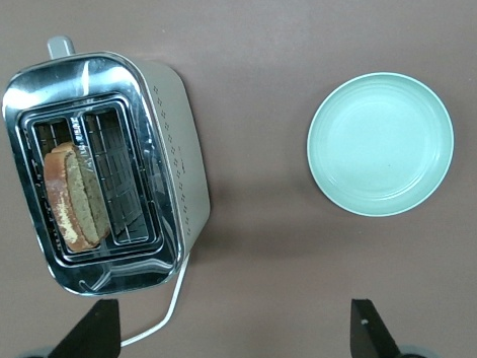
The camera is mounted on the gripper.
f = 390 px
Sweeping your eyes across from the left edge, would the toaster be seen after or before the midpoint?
before
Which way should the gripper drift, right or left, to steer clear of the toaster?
right
